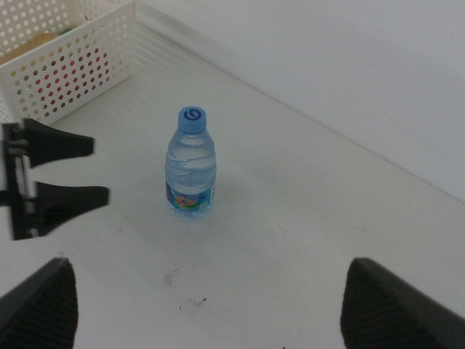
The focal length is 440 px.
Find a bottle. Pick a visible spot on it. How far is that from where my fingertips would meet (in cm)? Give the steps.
Where the fingertips would meet: pixel (207, 294), depth ~ 11.9 cm
Bottle: pixel (190, 158), depth ~ 49.9 cm
Forward = object depth - fingertip depth = 49.9 - 11.9 = 38.0 cm
Right of the fingertips ~ 0.4 cm
Down from the fingertips ~ -5.3 cm
Total distance = sqrt(forward**2 + right**2 + down**2) = sqrt(38.0**2 + 0.4**2 + (-5.3)**2) = 38.4 cm
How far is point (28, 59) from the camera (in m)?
0.57
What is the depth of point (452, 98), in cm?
55.2
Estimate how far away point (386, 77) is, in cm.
59.7
